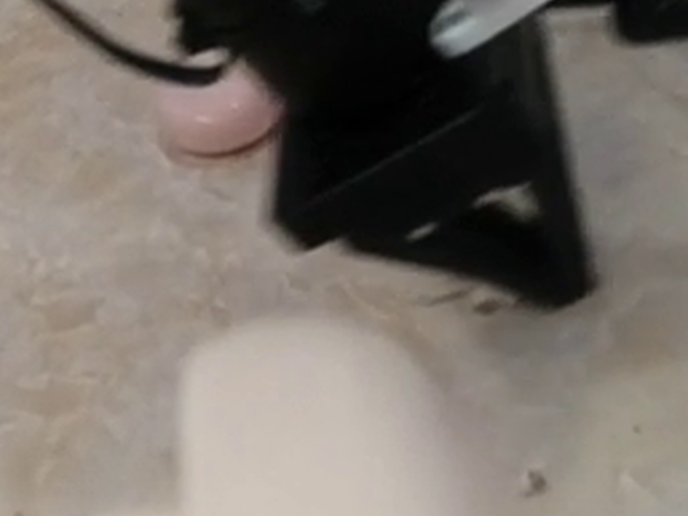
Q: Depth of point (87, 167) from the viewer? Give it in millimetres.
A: 503 millimetres
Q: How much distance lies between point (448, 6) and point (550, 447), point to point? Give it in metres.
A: 0.124 metres
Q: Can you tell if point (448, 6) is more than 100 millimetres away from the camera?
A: Yes
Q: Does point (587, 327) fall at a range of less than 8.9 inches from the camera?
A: No
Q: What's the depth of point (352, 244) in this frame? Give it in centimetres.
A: 35.1 centimetres
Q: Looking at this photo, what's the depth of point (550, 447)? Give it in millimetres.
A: 374 millimetres
